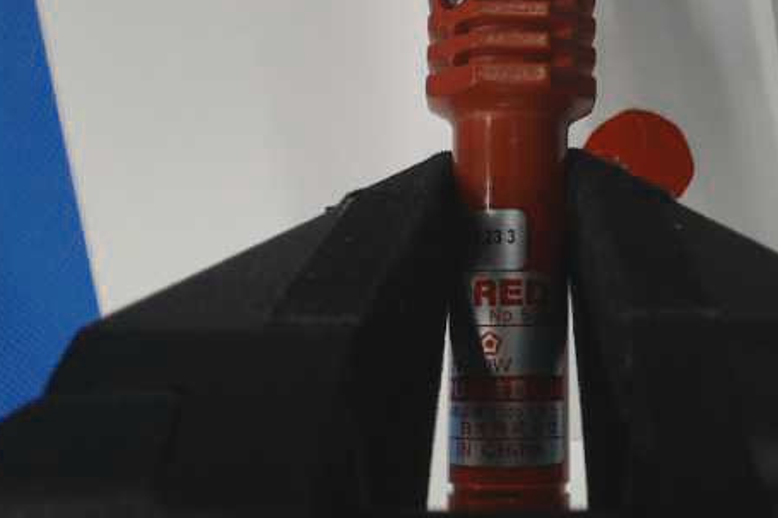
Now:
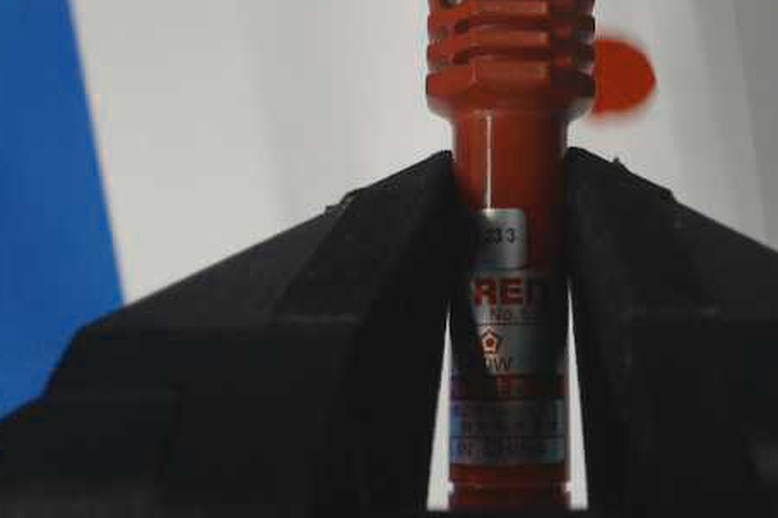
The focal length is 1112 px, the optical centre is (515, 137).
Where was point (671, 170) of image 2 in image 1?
hidden
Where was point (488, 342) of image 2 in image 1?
moved
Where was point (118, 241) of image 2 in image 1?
hidden
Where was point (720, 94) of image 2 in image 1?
[766, 177]
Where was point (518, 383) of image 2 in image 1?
moved
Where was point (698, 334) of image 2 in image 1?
on the gripper
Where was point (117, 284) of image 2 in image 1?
hidden
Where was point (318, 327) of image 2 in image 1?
on the gripper
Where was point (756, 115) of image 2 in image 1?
out of view
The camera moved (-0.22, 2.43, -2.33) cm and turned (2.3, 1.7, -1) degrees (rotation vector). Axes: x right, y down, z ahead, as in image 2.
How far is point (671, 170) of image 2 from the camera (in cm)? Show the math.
Match in image 1: hidden, so can't triangulate
Depth by eye ≈ 22.2 cm
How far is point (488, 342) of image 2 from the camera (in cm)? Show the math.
Match in image 1: it moved, so can't triangulate
Depth by eye ≈ 14.4 cm
